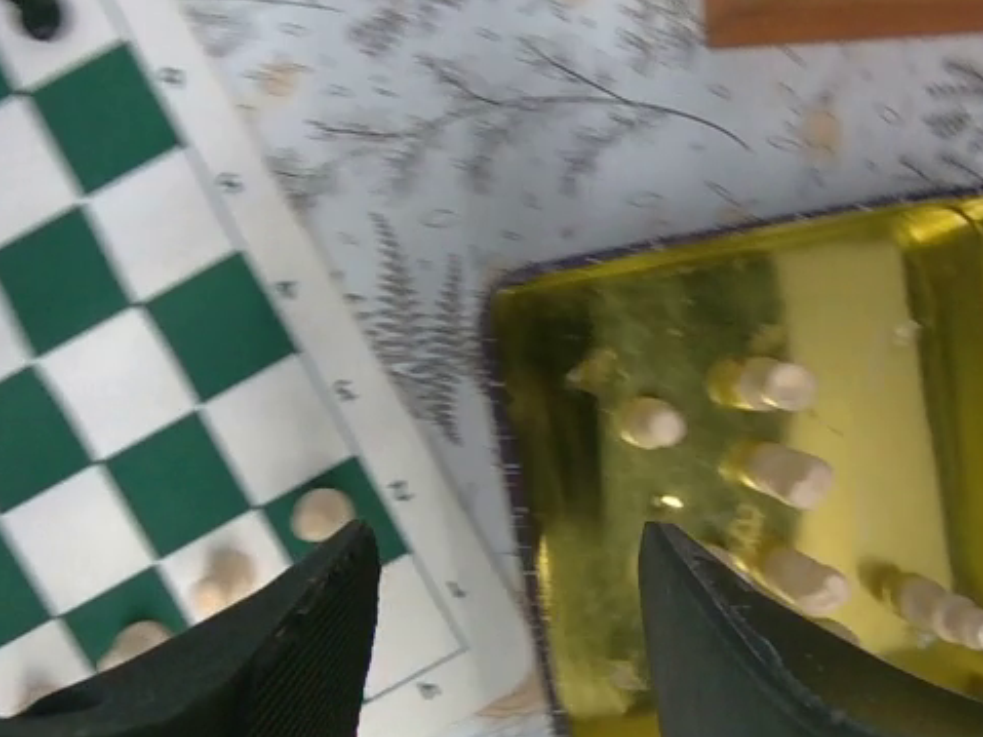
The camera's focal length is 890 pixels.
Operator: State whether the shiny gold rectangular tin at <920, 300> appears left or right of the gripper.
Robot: right
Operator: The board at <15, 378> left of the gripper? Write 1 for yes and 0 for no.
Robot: 1
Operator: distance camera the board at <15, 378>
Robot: 278 mm
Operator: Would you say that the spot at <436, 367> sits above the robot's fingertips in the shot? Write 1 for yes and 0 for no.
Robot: 1
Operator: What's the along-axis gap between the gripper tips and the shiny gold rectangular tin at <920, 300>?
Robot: 138 mm
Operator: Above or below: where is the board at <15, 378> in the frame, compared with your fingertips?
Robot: above
